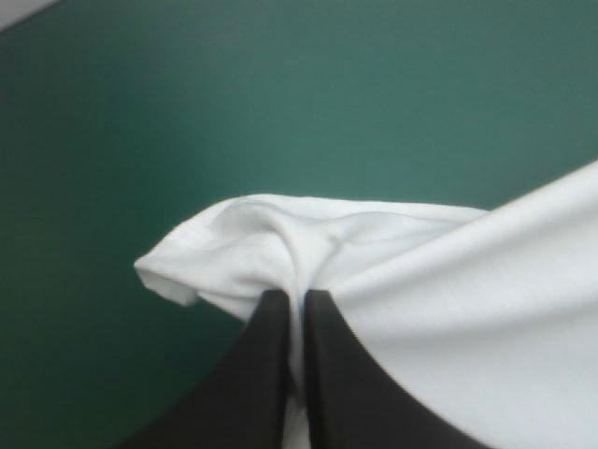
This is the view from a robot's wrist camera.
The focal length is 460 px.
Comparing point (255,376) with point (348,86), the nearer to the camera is point (255,376).
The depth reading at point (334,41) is 25.6 cm.
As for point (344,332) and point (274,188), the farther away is point (274,188).
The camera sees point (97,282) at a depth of 24.3 cm.
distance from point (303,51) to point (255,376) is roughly 21.1 cm
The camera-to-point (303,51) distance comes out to 25.6 cm.
